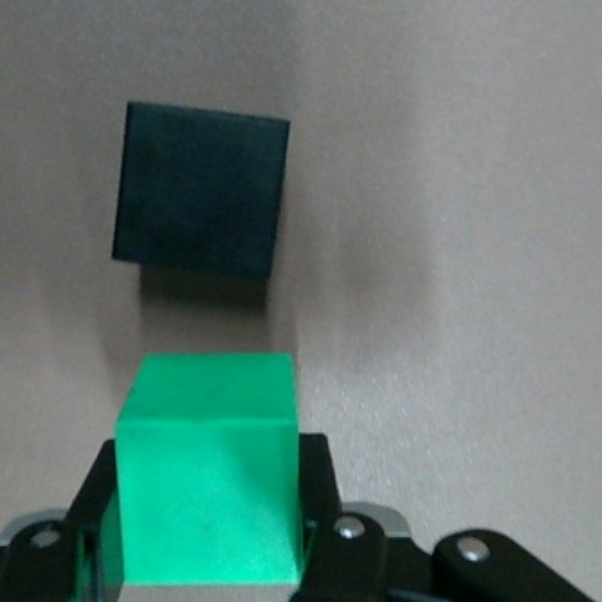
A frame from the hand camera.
Prompt: I'd like to know the distance between the green cube at pixel column 209, row 424 and the black cube at pixel column 202, row 172.
Response: distance from the green cube at pixel column 209, row 424 to the black cube at pixel column 202, row 172 is roughly 5 centimeters

Prompt: Find the true width of the black cube at pixel column 202, row 172.
Response: To grasp the black cube at pixel column 202, row 172, the gripper must open about 3 centimeters.

Prompt: Tell me how far into the scene the black cube at pixel column 202, row 172 sits, measured from the camera.
Response: The camera sees the black cube at pixel column 202, row 172 at a depth of 15 centimeters.

Prompt: Any idea how wide the green cube at pixel column 209, row 424 is?
Response: Edge to edge, the green cube at pixel column 209, row 424 spans 3 centimeters.

Prompt: Give me the depth of the green cube at pixel column 209, row 424.
Response: Measured from the camera, the green cube at pixel column 209, row 424 is 13 centimeters away.

